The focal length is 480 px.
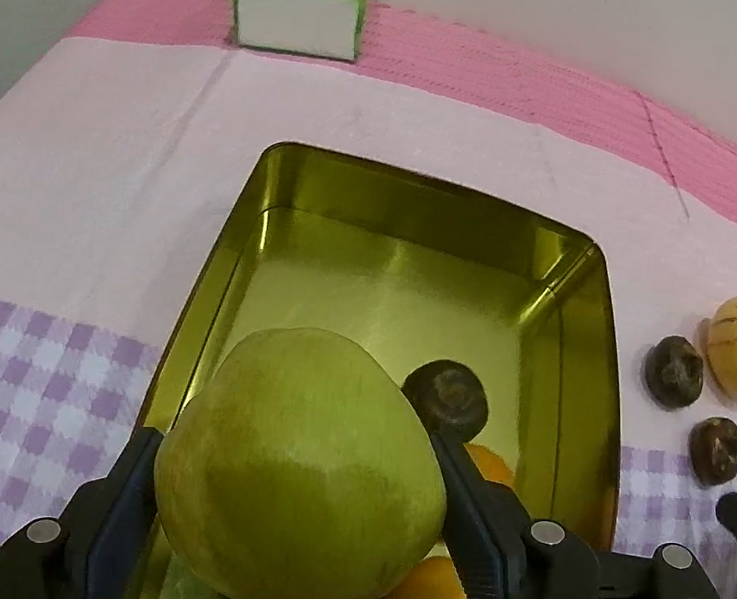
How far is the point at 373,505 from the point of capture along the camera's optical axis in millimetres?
81

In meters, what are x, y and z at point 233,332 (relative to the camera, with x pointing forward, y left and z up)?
(0.211, 0.061, -0.015)

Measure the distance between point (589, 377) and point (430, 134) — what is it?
192mm

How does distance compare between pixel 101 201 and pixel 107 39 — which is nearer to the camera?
pixel 101 201

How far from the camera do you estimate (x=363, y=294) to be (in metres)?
0.24

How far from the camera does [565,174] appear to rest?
12.87 inches

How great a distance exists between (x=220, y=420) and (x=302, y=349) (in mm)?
21

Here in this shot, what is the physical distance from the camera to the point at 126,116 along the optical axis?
27.0cm

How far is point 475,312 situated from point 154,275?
16.3 cm

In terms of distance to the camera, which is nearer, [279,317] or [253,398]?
[253,398]

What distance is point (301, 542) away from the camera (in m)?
0.08

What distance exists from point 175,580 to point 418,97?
0.34m

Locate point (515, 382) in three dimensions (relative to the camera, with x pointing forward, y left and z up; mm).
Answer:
(231, -74, -41)

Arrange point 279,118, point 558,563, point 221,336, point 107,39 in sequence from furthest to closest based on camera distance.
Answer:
point 107,39 → point 279,118 → point 221,336 → point 558,563

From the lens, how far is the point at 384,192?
0.757ft

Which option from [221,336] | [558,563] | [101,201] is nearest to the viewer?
[558,563]

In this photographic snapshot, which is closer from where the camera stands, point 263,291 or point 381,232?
point 263,291

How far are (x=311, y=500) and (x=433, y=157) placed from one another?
10.40 inches

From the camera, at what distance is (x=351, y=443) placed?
0.271 feet

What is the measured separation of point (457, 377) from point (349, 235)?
0.322 ft

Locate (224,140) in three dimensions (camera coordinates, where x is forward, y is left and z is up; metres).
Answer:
(0.273, 0.085, 0.098)

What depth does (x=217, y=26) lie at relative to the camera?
344mm

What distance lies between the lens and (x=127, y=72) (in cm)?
29.5
